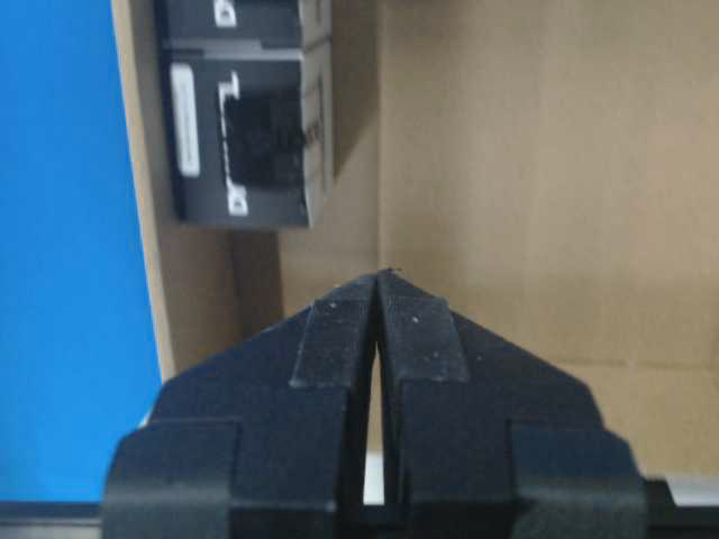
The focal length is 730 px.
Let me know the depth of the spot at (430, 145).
29.0 cm from the camera.

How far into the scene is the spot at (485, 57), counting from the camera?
27.5 cm or so.

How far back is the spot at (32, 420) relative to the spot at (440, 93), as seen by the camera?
by 8.9 cm

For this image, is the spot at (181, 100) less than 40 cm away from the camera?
yes

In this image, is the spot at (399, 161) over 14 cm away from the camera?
yes

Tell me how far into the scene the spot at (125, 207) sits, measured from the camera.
About 31.8 cm from the camera.

